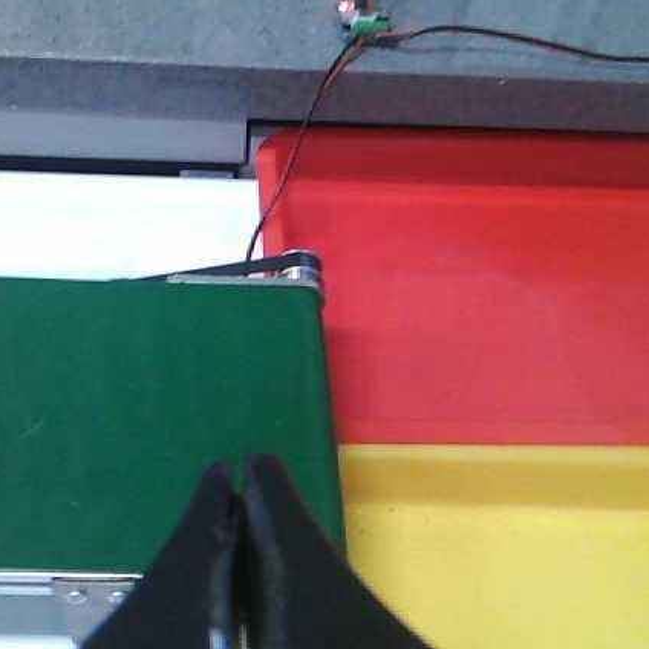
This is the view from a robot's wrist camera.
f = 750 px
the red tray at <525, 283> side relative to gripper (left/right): right
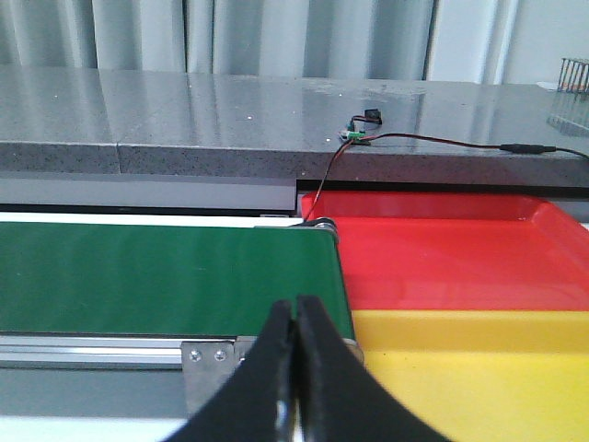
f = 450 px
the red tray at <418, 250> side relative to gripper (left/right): right
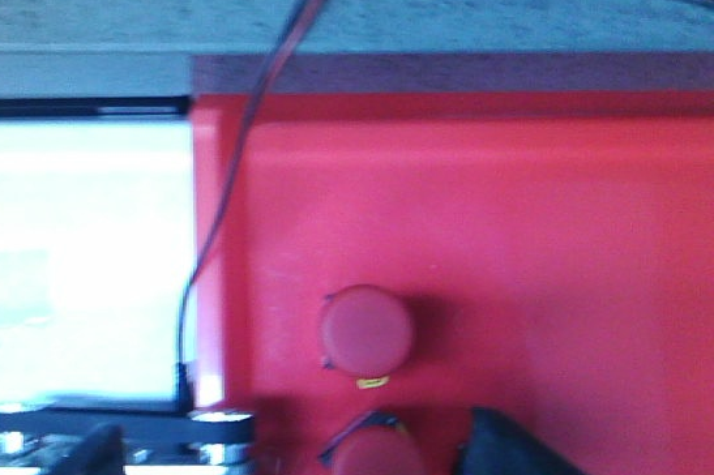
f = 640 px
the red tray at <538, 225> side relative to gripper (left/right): right
